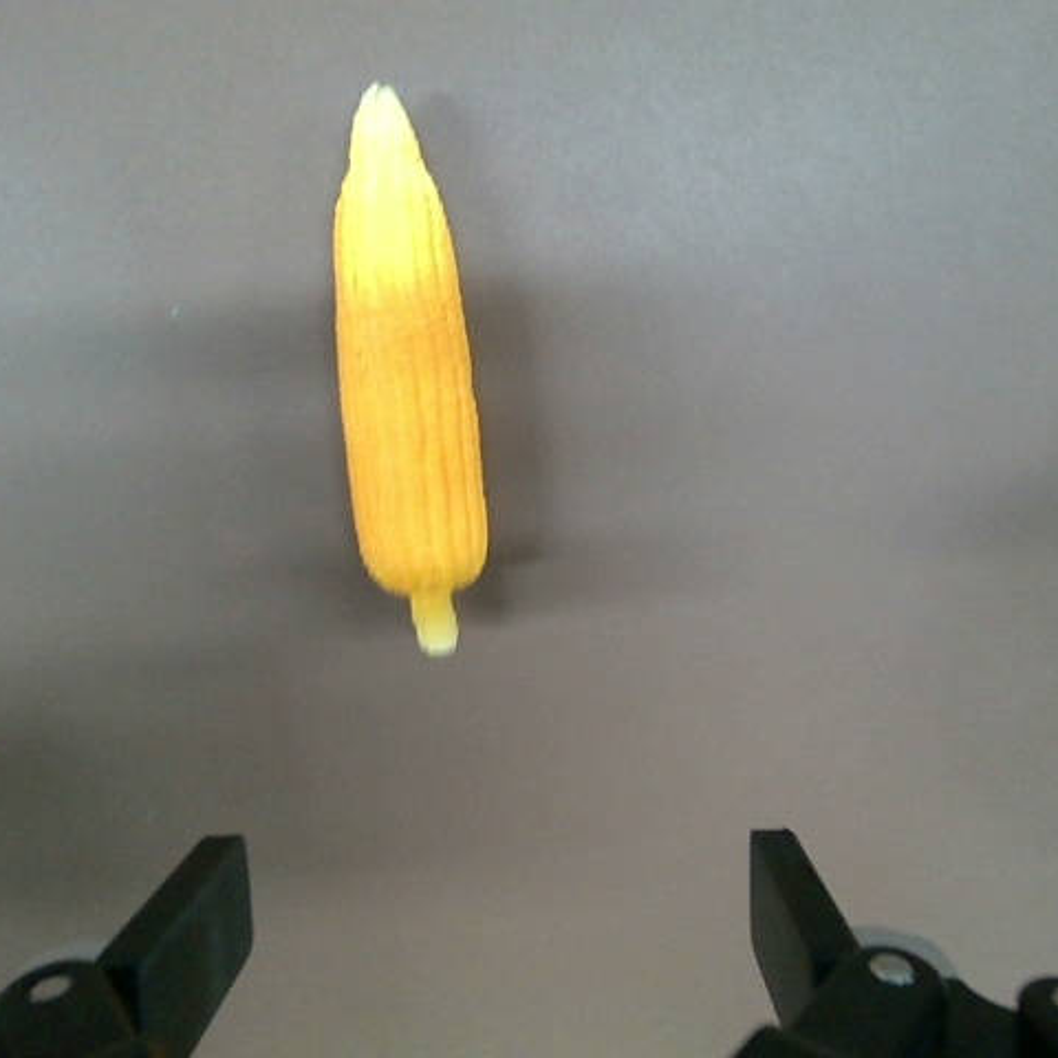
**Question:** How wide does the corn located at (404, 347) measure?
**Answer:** It measures about 46 mm.

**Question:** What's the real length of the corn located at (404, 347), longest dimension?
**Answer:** Best guess, 214 mm.

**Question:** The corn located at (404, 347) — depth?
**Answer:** Estimated at 295 mm.

